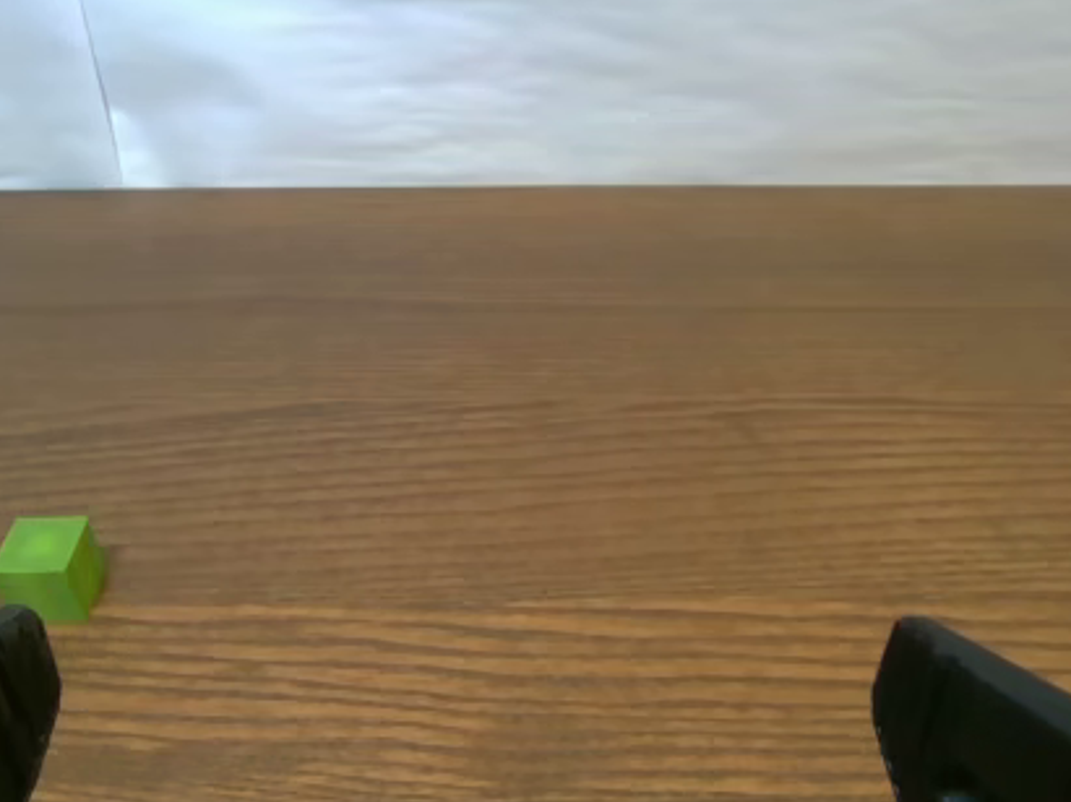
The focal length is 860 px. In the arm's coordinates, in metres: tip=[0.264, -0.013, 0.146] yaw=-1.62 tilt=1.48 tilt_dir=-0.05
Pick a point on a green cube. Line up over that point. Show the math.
Green cube: at (48, 568)
Where the gripper would land: below the picture
Gap right in the picture ~ -0.143 m
Gap up in the picture ~ 0.138 m
Picture right, in the arm's axes = (cos(yaw), sin(yaw)) = (cos(-1.62), sin(-1.62)) = (-0.049, -0.999)
Picture up, in the arm's axes = (-sin(yaw), cos(yaw)) = (0.999, -0.049)
Move = gap right * picture right + gap up * picture up = -0.143 * (-0.049, -0.999) + 0.138 * (0.999, -0.049) = (0.145, 0.136) m
Goal = tip + move = (0.264, -0.013) + (0.145, 0.136) = (0.409, 0.123) m
Length of the move = sqrt(0.145**2 + 0.136**2) = 0.199 m
Lined up before moving (within 0.02 m)? 0.199 >= 0.02, so no
